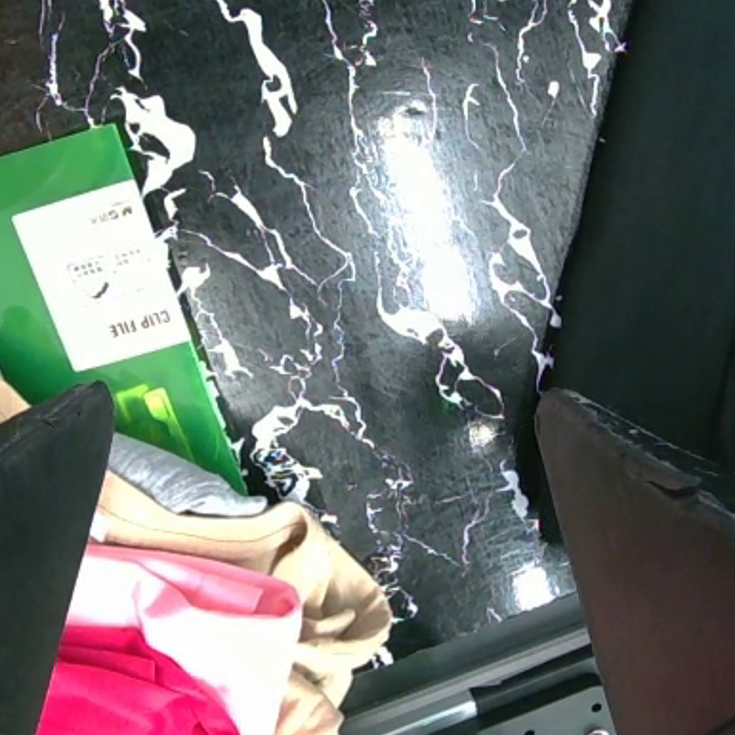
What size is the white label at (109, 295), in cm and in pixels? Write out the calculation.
True size ≈ 7.1 cm
Edges: (77, 197), (131, 358)
Apparent size = sqrt((131 - 77)^2 + (358 - 197)^2) = 170 px
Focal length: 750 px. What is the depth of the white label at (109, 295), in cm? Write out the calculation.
Distance from the camera = focal length * true size / apparent size = 750 * 7.1 / 170 = 31.3 cm
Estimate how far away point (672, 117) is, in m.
0.338
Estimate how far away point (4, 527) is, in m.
0.101
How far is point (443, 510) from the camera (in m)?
0.374
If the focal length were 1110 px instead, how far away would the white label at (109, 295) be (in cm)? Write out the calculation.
Distance from the camera = focal length * true size / apparent size = 1110 * 7.1 / 170 = 46.4 cm
